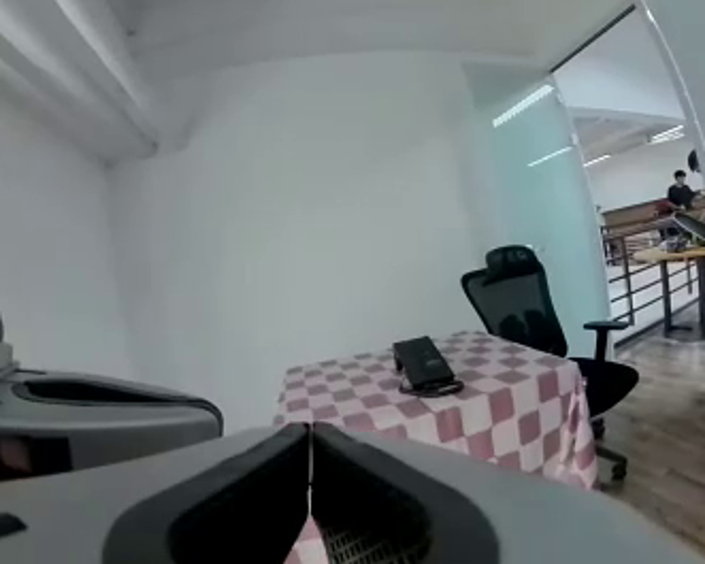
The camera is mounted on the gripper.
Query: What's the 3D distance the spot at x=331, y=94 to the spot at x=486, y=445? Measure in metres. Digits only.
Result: 1.95
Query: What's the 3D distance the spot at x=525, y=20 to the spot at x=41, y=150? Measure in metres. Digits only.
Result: 3.36
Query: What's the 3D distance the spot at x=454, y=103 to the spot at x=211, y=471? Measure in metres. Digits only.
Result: 2.39
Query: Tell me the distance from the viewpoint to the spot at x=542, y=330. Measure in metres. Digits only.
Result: 1.61
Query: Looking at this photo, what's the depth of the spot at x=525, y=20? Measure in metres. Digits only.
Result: 2.00
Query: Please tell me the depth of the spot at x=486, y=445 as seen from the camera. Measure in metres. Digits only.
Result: 0.75
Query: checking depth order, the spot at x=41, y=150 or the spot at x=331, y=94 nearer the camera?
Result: spot at x=41, y=150
